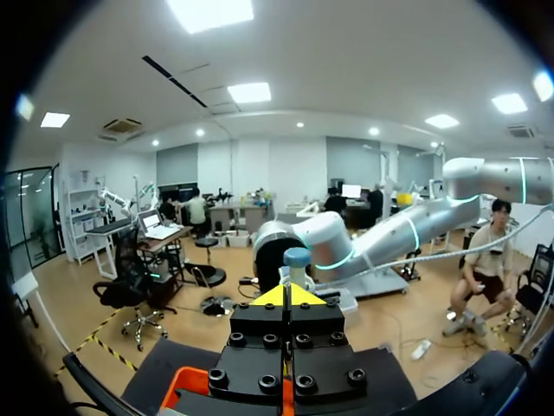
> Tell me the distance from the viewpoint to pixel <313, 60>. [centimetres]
Approx. 150.7 centimetres.
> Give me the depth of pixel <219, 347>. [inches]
Approx. 44.0 inches.
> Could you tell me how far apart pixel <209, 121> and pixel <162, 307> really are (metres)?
Approx. 3.316 metres.
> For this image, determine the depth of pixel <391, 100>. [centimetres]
Approx. 224.5 centimetres.
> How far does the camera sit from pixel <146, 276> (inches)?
Approx. 45.8 inches.
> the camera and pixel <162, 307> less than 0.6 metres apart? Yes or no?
No.
